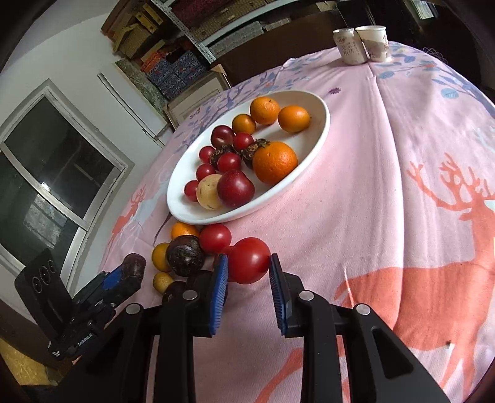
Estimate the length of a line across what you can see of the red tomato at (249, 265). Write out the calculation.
Real size ≈ 3.2 cm
Opposite edges: (246, 238), (251, 283)
Size in the image = √((251 − 246)² + (283 − 238)²) = 45 px
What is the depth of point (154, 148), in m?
1.384
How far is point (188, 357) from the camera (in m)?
0.048
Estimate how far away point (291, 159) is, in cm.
17.0
